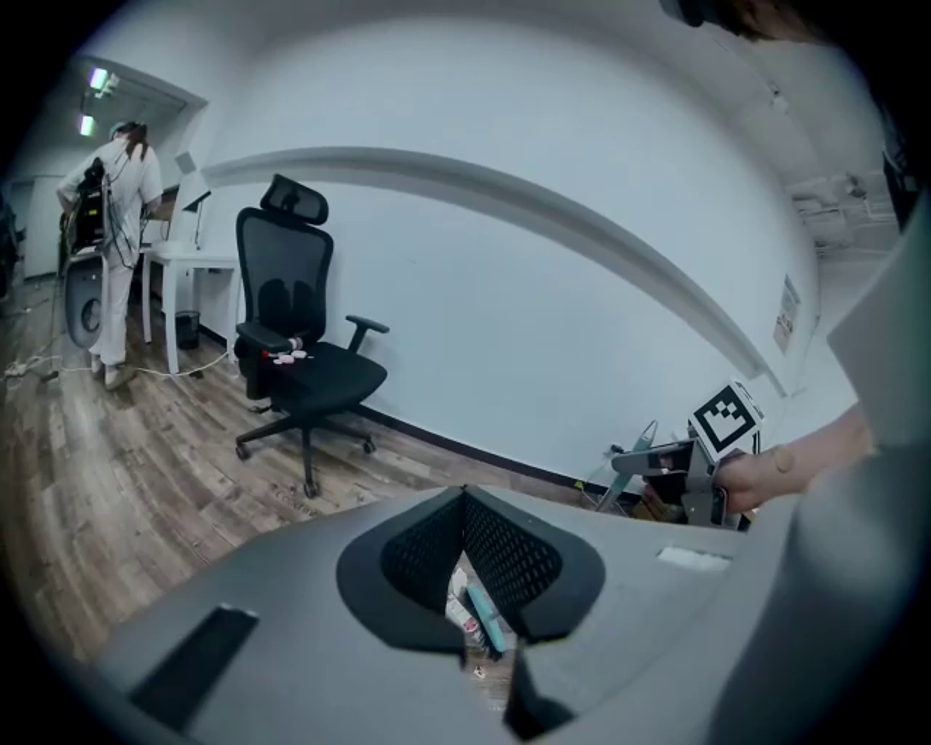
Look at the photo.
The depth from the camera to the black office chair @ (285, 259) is 28.9 inches.
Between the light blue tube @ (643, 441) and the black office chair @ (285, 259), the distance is 49.8 inches.
